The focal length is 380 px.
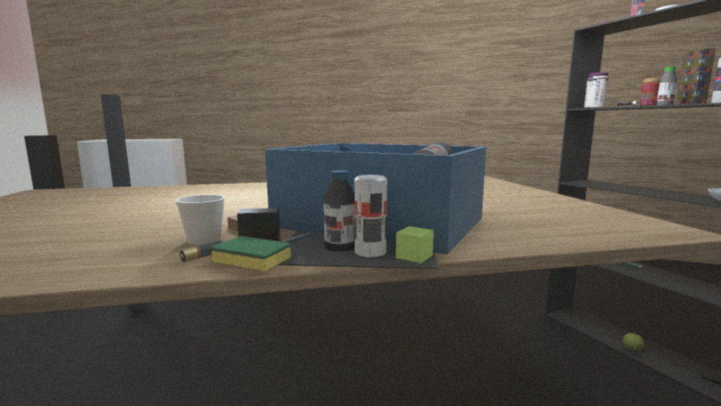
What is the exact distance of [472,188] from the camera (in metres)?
0.796

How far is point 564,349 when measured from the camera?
1548 millimetres

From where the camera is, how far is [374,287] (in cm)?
214.4

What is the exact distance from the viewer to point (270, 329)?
1701mm

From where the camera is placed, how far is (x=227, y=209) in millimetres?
1018

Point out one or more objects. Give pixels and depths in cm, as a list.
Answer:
- battery (197, 251): 63.7 cm
- cube (414, 244): 61.2 cm
- bottle (339, 213): 65.7 cm
- sponge (251, 253): 58.6 cm

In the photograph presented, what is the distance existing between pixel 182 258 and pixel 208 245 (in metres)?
0.047

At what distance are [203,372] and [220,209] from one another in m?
0.962

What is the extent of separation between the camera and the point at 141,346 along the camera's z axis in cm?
157.3

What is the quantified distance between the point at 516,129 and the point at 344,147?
2061mm

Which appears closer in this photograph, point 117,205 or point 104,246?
point 104,246

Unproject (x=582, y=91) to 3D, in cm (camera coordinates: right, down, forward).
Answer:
(95.5, -48.0, 165.2)

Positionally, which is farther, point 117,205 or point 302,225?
point 117,205

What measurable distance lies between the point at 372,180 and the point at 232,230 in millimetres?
370

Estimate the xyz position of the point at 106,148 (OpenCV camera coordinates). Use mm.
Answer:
(-1425, -305, 2152)

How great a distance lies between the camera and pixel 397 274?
0.612 meters

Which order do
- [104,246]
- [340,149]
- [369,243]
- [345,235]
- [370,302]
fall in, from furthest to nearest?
[370,302], [340,149], [104,246], [345,235], [369,243]

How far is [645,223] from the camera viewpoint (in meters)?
0.866
